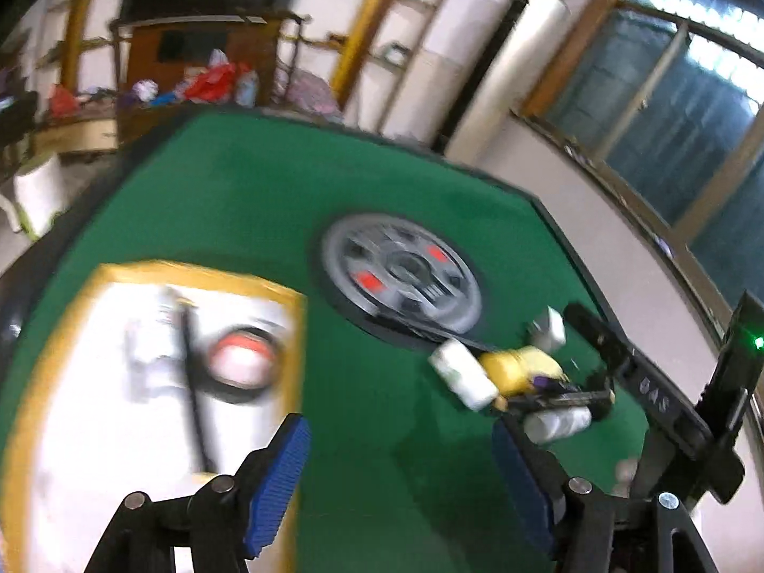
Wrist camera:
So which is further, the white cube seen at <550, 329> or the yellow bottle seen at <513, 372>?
The white cube

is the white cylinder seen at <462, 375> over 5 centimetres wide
No

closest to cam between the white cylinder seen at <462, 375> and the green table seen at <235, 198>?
The white cylinder

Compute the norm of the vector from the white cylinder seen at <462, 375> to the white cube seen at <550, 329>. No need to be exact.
Around 15 centimetres

